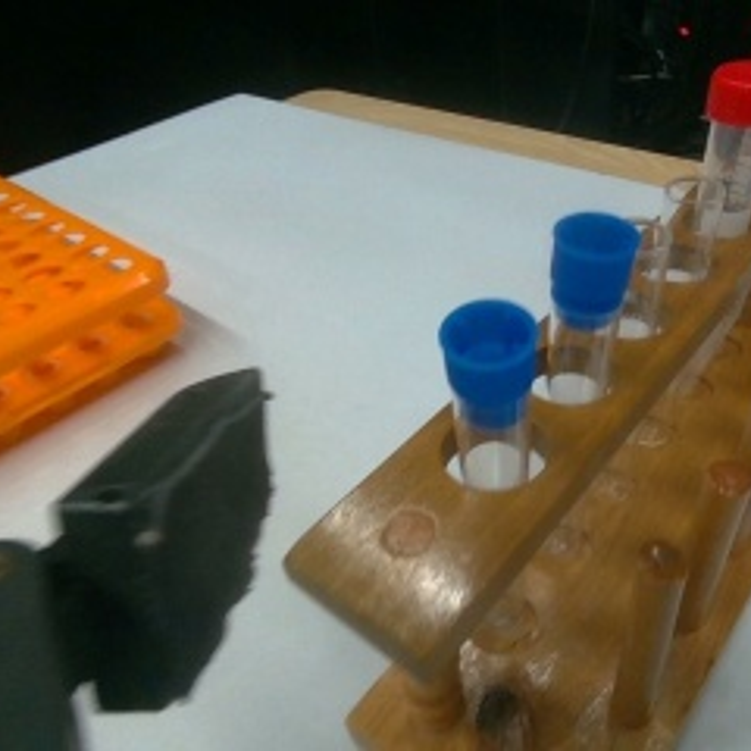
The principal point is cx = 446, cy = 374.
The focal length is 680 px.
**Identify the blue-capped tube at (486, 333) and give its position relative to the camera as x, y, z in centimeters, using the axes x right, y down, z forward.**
(0.6, -0.6, 9.8)

